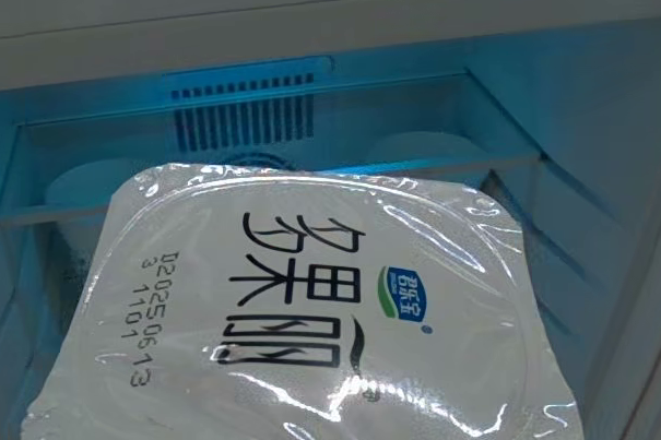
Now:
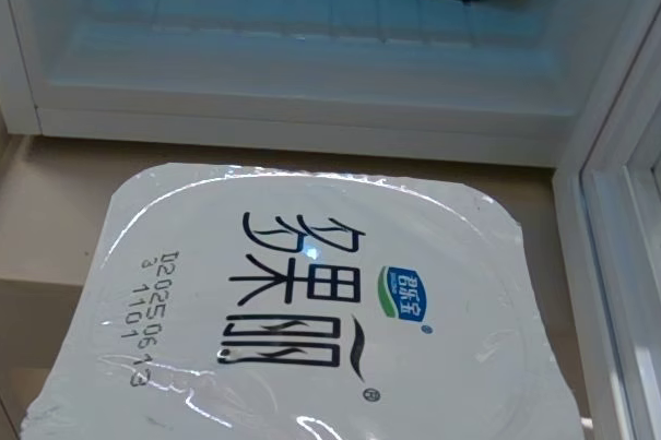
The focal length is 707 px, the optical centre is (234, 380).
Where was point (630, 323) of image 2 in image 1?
out of view
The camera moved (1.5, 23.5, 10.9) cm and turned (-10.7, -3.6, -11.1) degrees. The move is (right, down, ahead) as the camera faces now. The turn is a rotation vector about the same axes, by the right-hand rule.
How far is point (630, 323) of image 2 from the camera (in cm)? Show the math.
Match in image 1: out of view, so can't triangulate
Estimated depth ≈ 31.1 cm
